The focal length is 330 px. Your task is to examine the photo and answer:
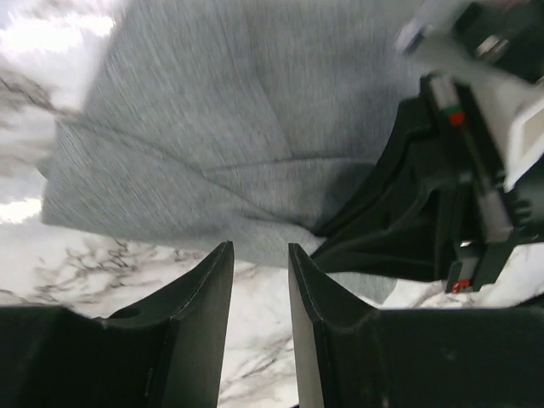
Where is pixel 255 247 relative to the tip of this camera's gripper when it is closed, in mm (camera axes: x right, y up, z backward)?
(-6, -7, -67)

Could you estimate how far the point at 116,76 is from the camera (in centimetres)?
15.5

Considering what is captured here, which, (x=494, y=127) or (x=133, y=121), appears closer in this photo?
(x=494, y=127)

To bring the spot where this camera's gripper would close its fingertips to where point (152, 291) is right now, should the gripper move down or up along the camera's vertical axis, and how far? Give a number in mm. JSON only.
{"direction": "down", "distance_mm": 33}

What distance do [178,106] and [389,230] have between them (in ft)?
0.400

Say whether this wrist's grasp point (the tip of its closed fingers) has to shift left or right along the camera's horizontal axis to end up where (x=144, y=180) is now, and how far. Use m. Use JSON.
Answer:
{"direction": "left", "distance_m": 0.063}

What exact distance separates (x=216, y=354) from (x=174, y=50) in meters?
0.137

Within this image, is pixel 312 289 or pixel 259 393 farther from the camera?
pixel 259 393

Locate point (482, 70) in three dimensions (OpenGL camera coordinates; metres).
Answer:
(0.059, 0.039, -0.093)

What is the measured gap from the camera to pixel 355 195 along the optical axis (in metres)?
0.187

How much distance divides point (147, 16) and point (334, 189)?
0.139m

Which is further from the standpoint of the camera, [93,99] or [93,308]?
[93,308]

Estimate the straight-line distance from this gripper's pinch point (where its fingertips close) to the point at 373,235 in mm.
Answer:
61

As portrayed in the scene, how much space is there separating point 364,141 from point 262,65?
0.280 ft

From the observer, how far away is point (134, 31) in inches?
5.93

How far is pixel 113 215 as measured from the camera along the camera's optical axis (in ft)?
0.582

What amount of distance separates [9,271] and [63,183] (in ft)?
0.191

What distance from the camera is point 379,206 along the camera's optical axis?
0.165 metres

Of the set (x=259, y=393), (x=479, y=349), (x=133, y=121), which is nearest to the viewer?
(x=479, y=349)

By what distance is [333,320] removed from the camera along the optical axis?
6.8 cm

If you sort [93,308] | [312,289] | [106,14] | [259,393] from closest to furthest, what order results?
[312,289] → [106,14] → [93,308] → [259,393]

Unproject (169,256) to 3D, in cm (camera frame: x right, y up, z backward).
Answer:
(-6.4, -2.9, -20.2)

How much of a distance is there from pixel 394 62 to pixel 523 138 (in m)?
0.121

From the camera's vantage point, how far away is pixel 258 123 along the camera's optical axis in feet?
0.621

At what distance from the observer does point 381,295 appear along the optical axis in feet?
0.765

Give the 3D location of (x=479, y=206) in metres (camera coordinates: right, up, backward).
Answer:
(0.074, 0.001, -0.118)

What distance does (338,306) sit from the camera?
79mm
